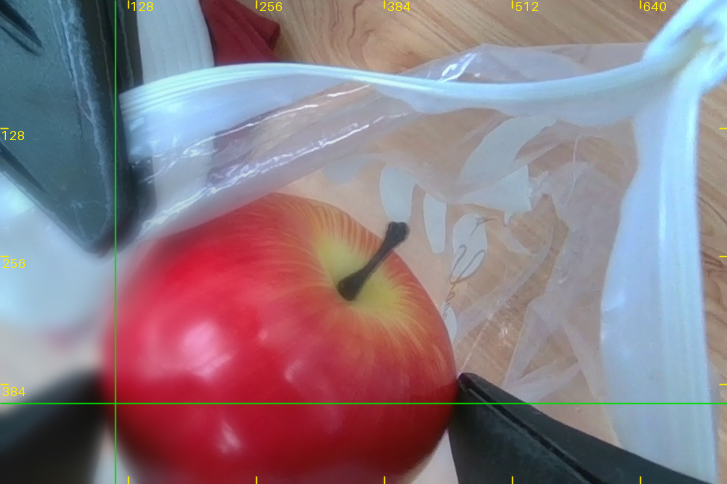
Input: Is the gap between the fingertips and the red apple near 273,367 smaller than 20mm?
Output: No.
